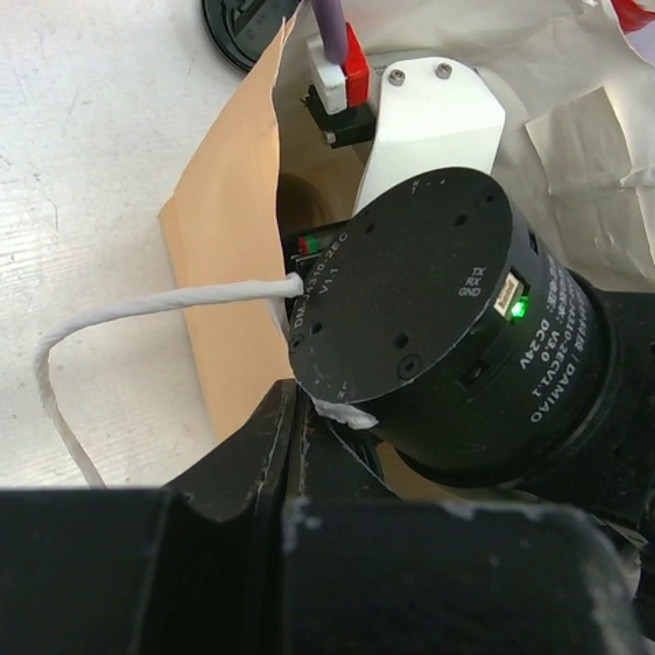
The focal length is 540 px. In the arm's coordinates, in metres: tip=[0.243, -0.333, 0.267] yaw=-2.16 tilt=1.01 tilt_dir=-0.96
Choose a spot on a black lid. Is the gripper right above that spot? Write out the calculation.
Black lid: at (243, 26)
Spot straight below the gripper: (297, 395)
Offset right in the image ≈ 0.071 m (measured parallel to the ground, though from here the point appears left of the landing spot)
Offset up in the image ≈ 0.243 m
Image right, in the arm's axes = (cos(yaw), sin(yaw)) = (cos(-2.16), sin(-2.16)) = (-0.556, -0.831)
Image up, in the arm's axes = (-sin(yaw), cos(yaw)) = (0.831, -0.556)
Move = offset right × image right + offset up × image up = 0.071 × (-0.556, -0.831) + 0.243 × (0.831, -0.556) = (0.162, -0.194) m
Goal = tip + move = (0.243, -0.333) + (0.162, -0.194) = (0.405, -0.527) m
Distance to move = √(0.162² + (-0.194)²) = 0.253 m
Lined up (within 0.02 m)? 0.253 ≥ 0.02, so no
